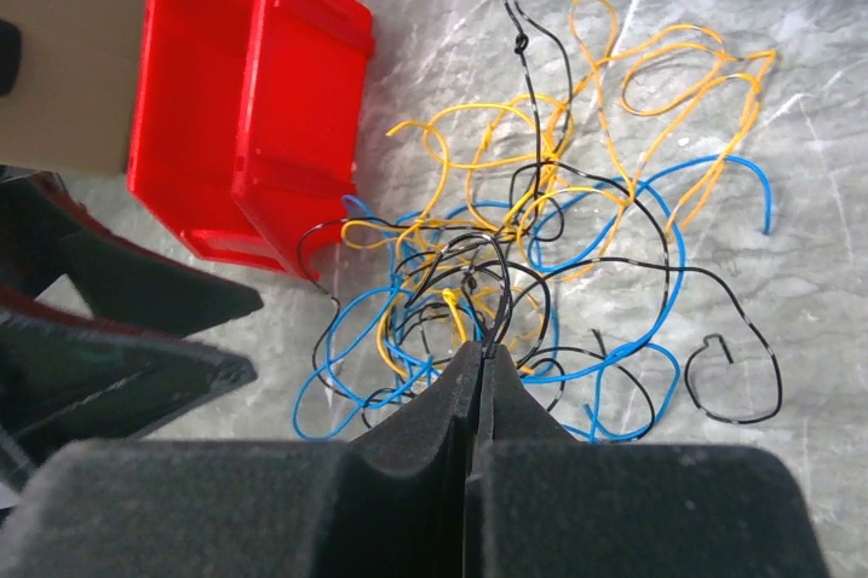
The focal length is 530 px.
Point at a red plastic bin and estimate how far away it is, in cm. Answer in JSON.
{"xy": [254, 63], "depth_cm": 25.8}
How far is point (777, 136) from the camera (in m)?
0.209
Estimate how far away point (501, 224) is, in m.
0.273
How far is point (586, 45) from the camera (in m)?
0.253
